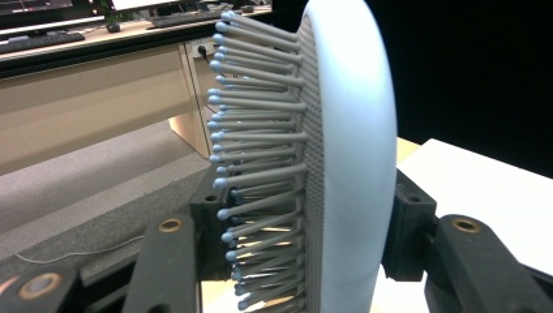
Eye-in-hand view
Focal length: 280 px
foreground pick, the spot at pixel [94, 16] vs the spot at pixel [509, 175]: The spot at pixel [509, 175].
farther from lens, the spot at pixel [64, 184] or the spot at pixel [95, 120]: The spot at pixel [64, 184].
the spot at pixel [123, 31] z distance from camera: 1.3 metres.
